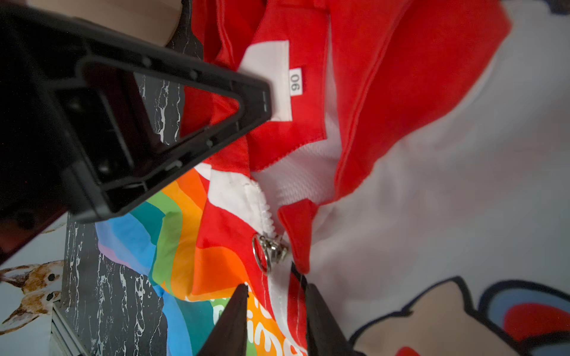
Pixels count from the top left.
Suppose the wrist-camera picture is spun 180 degrees. Of the white zipper at <278, 295> or the red collar at <295, 131>, which ends up closer to the image's top? Answer: the white zipper
Measuring in pixels up from the bottom edge of the photo, is the white zipper at <278, 295> at a lesser height than the red collar at <295, 131>? Answer: yes
